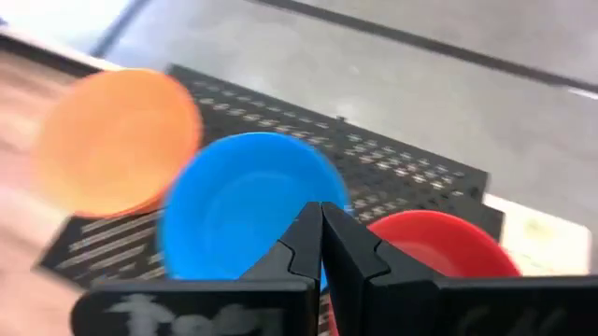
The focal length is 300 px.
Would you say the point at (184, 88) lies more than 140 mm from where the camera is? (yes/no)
Yes
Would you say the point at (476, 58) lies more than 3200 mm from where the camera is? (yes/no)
No
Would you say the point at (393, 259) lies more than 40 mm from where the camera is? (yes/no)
Yes
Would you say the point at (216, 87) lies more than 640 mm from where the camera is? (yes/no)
No
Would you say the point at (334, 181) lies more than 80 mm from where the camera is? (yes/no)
Yes
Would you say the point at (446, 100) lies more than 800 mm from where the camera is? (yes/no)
Yes
